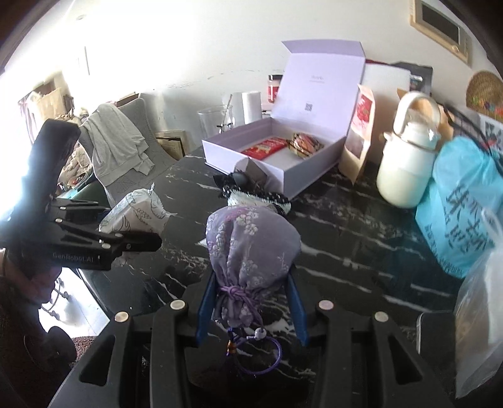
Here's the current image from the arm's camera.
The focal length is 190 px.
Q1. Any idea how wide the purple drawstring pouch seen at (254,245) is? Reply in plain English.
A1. 0.042 m wide.

